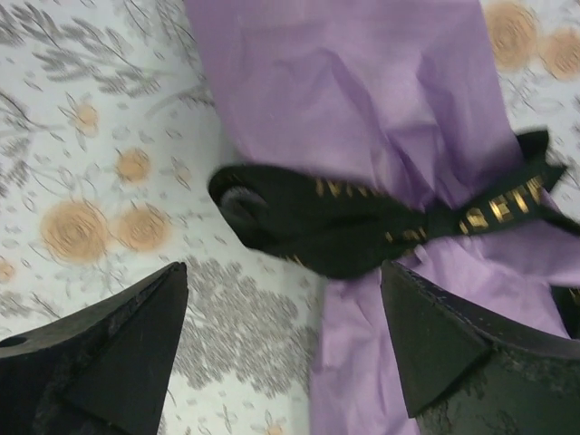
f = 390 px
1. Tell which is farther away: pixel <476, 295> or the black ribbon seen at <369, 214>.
Pixel <476, 295>.
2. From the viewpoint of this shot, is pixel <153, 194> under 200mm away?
No.
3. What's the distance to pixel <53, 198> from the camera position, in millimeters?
~232mm.
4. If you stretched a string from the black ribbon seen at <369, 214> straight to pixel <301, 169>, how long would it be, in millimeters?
~39mm.
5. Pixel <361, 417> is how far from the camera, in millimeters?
~210mm.
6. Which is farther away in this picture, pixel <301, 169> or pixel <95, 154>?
Pixel <95, 154>.
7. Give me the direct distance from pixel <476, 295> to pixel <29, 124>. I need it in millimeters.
~281mm.
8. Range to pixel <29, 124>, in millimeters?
~224mm.
